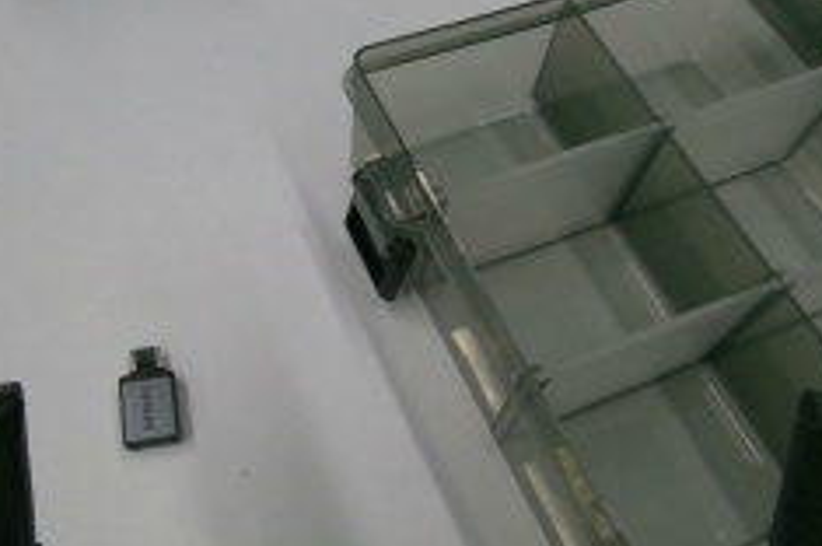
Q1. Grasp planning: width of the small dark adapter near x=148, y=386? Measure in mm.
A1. 14 millimeters

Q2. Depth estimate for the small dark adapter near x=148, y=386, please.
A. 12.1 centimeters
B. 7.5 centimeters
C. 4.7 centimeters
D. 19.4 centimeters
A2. D

